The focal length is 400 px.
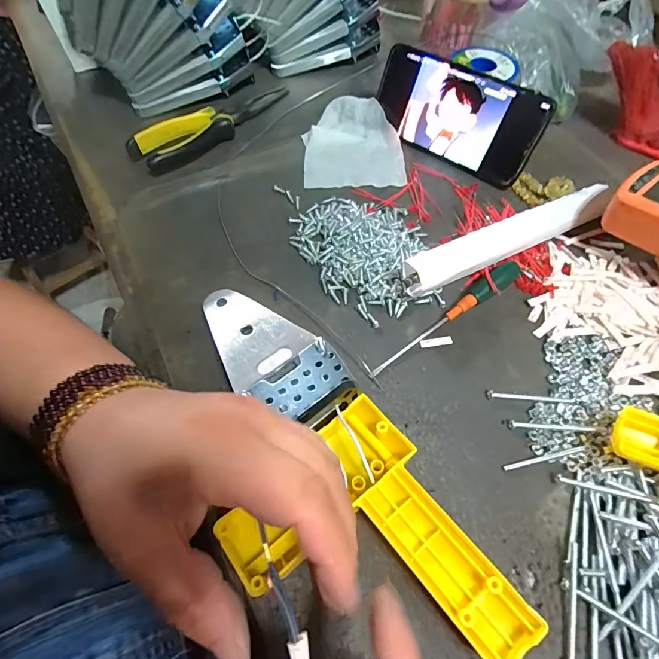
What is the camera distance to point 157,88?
1.381 feet

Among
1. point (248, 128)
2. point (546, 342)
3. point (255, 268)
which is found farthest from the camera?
point (248, 128)

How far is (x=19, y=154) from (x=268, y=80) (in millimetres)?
656

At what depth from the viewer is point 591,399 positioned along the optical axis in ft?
0.89

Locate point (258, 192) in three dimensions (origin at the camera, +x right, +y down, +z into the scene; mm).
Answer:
(-67, -130, 375)

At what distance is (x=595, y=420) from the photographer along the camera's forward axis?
26.1cm

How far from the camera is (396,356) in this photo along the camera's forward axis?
0.951 feet

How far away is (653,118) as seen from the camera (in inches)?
15.99

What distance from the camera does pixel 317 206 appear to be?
0.36 metres

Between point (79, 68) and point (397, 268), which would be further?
point (79, 68)

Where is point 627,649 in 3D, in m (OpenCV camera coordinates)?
(0.151, 0.163, 0.202)

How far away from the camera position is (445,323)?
11.85 inches

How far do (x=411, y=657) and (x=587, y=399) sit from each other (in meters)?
0.21

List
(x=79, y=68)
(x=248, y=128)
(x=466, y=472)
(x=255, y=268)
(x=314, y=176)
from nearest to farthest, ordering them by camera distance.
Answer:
(x=466, y=472)
(x=255, y=268)
(x=314, y=176)
(x=248, y=128)
(x=79, y=68)

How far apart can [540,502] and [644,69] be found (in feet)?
1.37

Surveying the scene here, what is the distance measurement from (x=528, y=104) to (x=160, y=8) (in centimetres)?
34.6

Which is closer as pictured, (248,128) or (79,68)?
(248,128)

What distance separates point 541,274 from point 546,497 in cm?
17.2

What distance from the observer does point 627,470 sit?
0.24m

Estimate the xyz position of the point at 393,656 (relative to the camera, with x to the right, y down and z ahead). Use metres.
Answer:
(0.020, 0.105, 0.127)

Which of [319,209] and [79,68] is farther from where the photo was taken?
[79,68]

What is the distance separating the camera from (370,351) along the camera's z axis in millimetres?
296

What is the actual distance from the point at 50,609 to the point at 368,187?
14.26 inches
